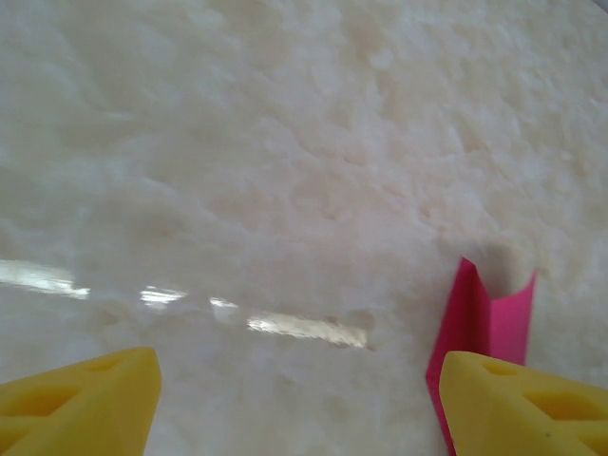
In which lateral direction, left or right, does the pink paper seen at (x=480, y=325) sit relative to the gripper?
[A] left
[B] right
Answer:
[B]
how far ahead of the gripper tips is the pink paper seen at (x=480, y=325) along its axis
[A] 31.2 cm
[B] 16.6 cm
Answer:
[B]
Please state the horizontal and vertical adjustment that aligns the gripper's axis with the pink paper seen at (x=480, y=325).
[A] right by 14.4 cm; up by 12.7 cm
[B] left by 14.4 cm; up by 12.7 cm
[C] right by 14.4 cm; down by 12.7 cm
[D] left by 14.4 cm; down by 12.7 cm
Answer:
[C]
